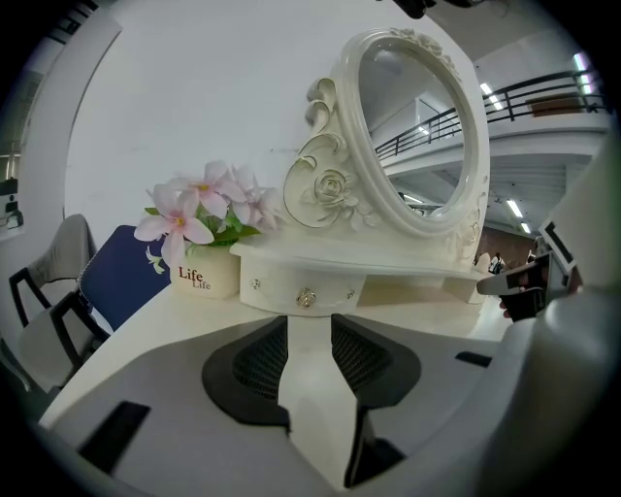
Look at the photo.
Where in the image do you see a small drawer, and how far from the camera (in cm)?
(303, 292), 17.7 cm
